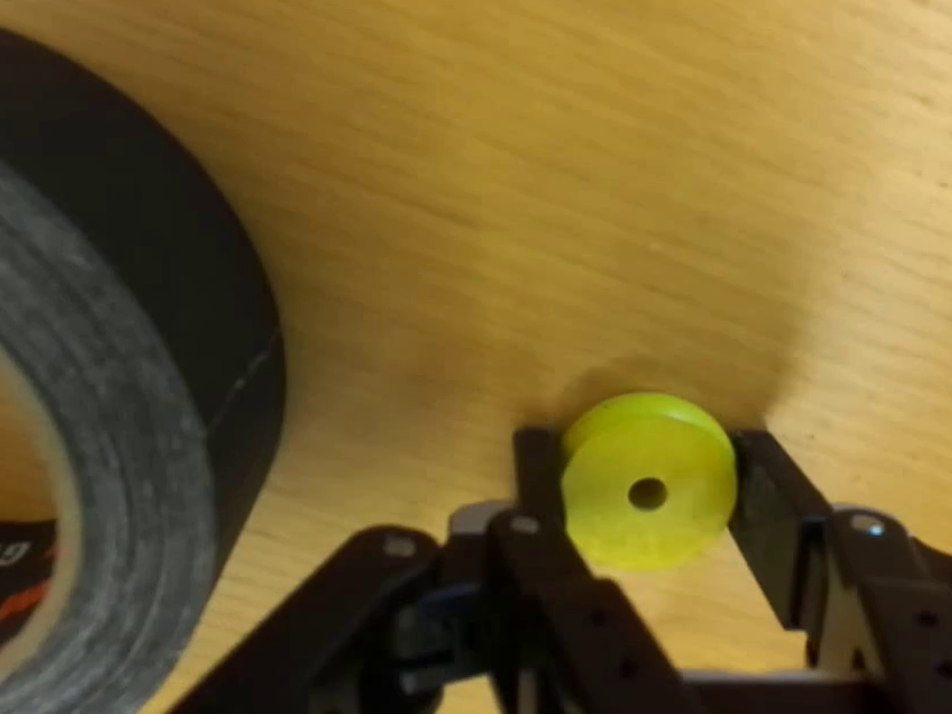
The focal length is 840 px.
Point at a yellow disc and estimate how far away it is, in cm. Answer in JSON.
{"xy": [645, 447], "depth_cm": 15.8}
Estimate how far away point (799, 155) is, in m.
0.146
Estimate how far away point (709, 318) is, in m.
0.159
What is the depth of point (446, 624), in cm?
11.7
